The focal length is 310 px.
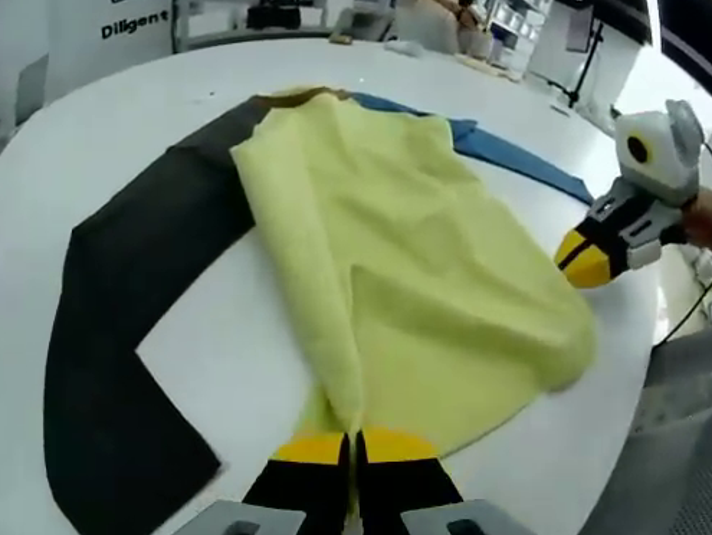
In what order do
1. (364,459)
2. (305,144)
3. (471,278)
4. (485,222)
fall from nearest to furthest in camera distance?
(364,459) → (471,278) → (485,222) → (305,144)

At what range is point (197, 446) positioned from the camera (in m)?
0.101

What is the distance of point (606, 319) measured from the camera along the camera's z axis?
7.64 inches

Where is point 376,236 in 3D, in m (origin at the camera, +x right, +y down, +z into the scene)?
(0.013, -0.020, 0.197)

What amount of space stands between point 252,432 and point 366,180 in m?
0.194

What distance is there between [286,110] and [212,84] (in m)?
0.220

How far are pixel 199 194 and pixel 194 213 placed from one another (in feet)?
0.067

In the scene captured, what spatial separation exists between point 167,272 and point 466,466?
0.191 m

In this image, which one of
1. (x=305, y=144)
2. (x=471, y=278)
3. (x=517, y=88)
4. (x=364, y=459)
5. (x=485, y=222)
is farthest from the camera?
(x=517, y=88)

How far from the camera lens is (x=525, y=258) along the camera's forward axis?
0.209m

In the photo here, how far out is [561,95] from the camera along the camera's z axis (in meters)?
1.309

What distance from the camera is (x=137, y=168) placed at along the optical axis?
22.1 cm

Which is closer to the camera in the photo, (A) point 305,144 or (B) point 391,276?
(B) point 391,276

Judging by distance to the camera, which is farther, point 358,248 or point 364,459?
point 358,248

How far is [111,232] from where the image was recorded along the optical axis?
16.5 centimetres

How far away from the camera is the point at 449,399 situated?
13.6 centimetres

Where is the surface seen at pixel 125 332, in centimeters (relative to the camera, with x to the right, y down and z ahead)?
(-12.3, 3.2, 12.6)

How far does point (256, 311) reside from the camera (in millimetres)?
152

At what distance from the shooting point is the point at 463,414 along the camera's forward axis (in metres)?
0.131

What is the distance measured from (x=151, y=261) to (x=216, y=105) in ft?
0.900

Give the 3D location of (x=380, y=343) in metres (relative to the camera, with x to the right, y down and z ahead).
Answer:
(0.013, 0.038, 0.152)

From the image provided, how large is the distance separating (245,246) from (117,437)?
13.2cm

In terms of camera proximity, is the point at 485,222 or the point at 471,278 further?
the point at 485,222
